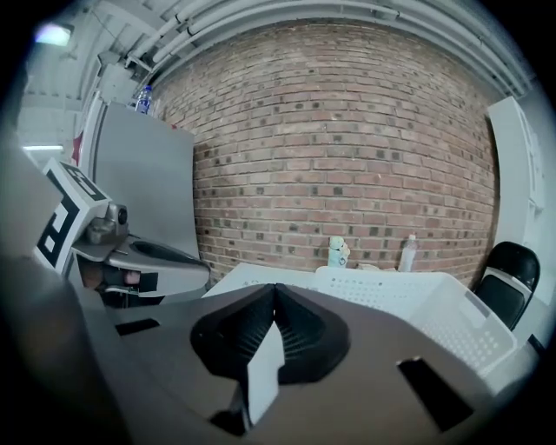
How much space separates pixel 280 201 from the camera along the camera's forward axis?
2.036ft

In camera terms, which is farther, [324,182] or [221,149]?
[221,149]

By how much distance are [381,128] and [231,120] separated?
76.9 cm

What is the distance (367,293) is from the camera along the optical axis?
9.96 inches

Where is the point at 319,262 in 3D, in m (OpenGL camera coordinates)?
(0.205, -0.208, -0.622)

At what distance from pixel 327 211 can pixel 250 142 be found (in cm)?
51.3

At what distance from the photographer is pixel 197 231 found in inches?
31.18

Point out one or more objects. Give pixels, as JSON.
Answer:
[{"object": "basket", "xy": [417, 295]}]

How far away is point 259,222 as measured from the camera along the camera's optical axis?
66.6 centimetres

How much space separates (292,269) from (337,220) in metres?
0.339

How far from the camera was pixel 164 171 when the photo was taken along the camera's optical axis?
0.482m

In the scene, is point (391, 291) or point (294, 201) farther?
point (294, 201)

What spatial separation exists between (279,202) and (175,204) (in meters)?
0.527

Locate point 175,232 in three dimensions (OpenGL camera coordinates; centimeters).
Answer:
(-52.4, -5.8, -57.0)

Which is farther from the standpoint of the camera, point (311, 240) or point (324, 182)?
point (311, 240)

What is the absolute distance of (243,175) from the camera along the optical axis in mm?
644

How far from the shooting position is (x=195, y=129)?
677mm

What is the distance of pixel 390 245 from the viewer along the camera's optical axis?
517 millimetres
